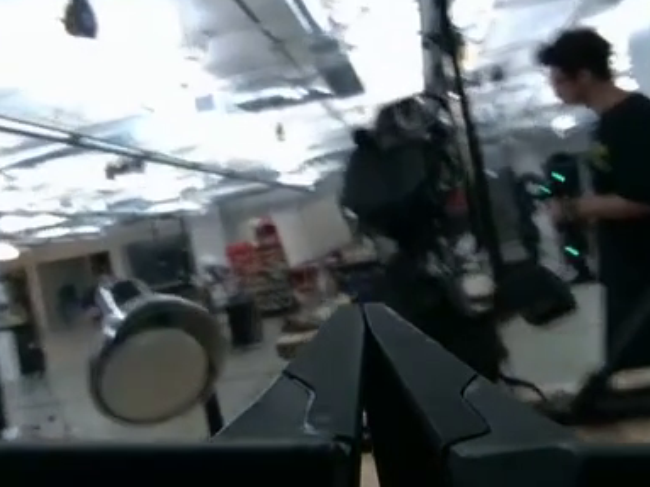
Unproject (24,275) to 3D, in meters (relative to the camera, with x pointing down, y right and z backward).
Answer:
(0.271, -2.537, -4.606)

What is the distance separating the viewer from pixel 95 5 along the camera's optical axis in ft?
11.329

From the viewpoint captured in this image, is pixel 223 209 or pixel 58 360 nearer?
pixel 58 360

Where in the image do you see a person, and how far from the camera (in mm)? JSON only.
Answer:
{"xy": [632, 182], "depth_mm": 1697}

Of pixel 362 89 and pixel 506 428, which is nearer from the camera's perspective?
pixel 506 428

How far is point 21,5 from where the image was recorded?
3218mm

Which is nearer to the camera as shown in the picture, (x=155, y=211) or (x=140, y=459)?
(x=140, y=459)

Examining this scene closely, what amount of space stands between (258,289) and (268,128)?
4.890ft

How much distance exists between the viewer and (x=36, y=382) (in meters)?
4.254

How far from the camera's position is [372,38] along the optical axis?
4.172 meters

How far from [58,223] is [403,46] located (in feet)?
10.918

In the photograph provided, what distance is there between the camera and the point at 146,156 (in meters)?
5.089

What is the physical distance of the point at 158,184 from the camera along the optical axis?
509.3 centimetres

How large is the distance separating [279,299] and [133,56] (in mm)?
2388

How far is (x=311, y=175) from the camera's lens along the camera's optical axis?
16.647ft

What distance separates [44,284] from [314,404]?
203.66 inches

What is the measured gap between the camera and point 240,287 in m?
5.114

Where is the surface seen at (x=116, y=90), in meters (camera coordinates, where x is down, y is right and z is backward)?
(-1.273, -1.738, -4.538)
